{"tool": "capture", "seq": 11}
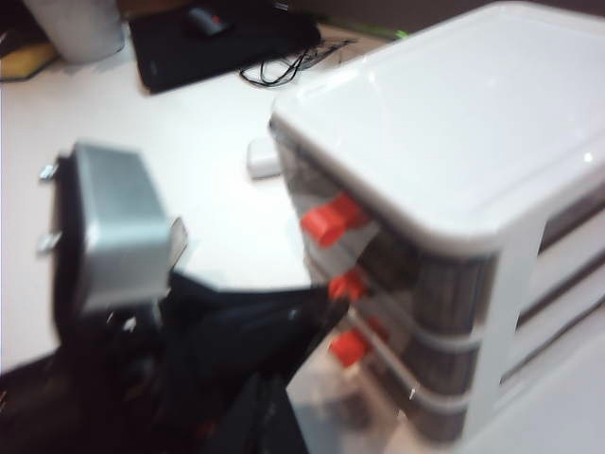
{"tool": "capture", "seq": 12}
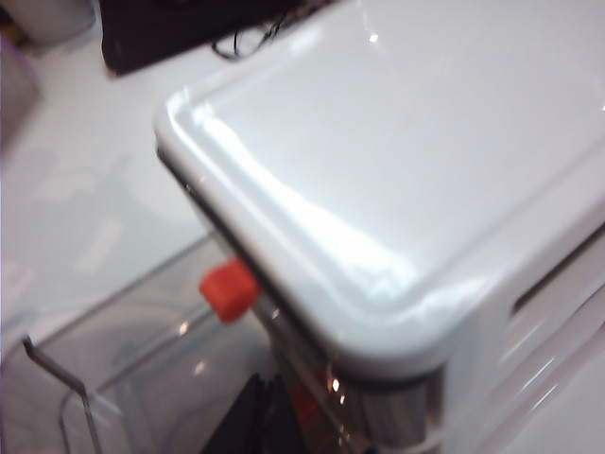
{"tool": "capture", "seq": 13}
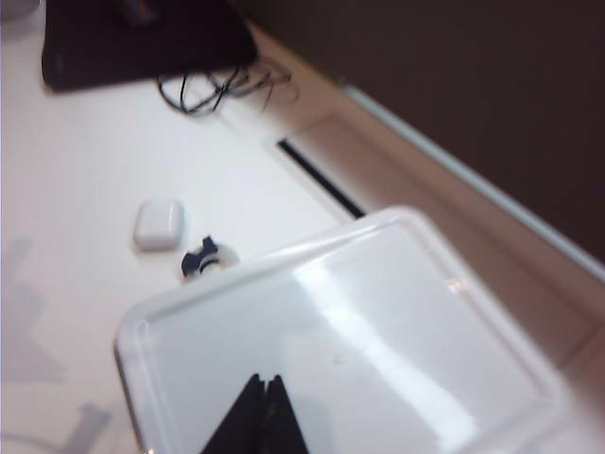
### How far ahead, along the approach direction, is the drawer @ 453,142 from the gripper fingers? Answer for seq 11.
Along the gripper's pointing direction, the drawer @ 453,142 lies ahead of the fingertips by 0.094 m.

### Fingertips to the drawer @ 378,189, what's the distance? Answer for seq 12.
Distance from the fingertips to the drawer @ 378,189: 0.055 m.

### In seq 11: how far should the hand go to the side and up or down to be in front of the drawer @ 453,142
Aligning the claw with the drawer @ 453,142 in the gripper's frame takes 0.062 m right and 0.024 m up.

